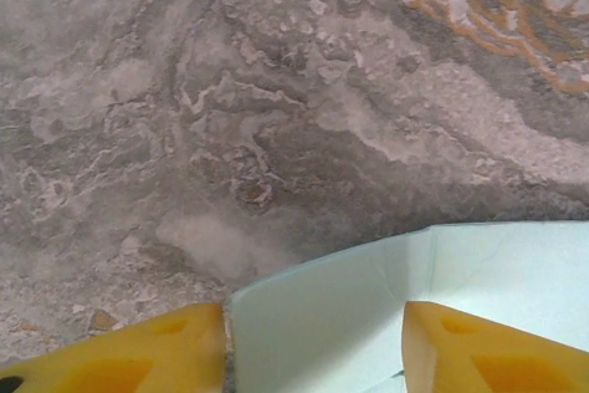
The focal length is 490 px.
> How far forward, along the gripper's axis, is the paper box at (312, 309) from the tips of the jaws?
0.006 m
